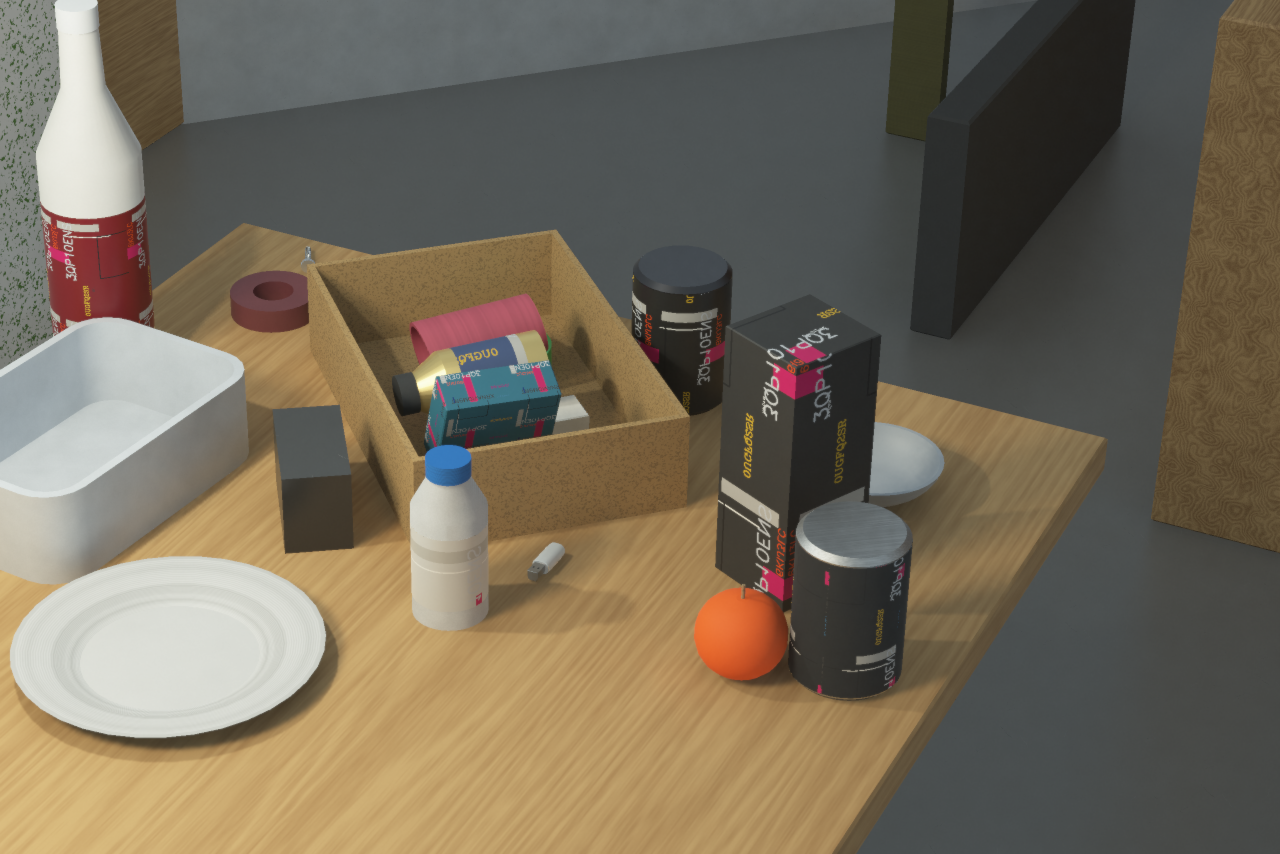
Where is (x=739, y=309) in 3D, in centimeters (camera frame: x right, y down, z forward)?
(14.9, -17.6, 423.6)

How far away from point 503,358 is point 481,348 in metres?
0.02

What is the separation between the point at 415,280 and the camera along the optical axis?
218.9 cm

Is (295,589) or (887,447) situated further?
(887,447)

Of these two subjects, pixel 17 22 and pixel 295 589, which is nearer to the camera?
pixel 295 589

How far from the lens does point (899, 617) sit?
70.86 inches

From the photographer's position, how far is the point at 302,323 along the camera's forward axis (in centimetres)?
222.5

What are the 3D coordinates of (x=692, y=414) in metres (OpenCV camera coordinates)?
(0.039, -0.009, 2.119)

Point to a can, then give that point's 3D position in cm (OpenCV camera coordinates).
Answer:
(849, 600), at (13.1, 10.9, 177.4)

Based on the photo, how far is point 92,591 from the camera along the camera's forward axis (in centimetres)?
188.3

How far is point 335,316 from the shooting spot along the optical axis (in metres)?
2.09

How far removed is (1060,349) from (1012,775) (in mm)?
1031

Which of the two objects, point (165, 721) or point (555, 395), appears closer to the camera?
point (165, 721)

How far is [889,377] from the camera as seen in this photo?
407.1 centimetres

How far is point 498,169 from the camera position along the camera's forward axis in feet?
15.19

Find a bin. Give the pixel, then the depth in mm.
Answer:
(94, 421), 2090 mm

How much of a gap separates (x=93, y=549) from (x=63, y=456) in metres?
0.15

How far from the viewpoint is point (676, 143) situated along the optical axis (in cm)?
472.9

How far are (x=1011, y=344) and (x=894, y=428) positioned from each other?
6.996 ft
